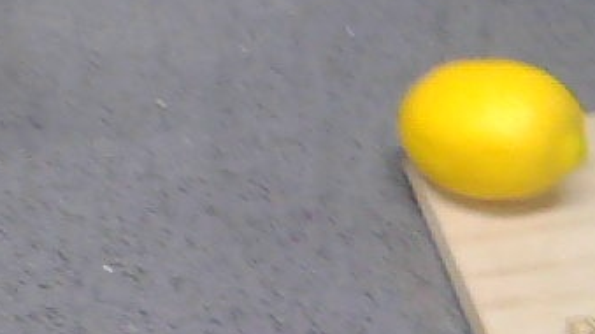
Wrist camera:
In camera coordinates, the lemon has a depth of 37.9 centimeters.
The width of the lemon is 8.2 centimeters.
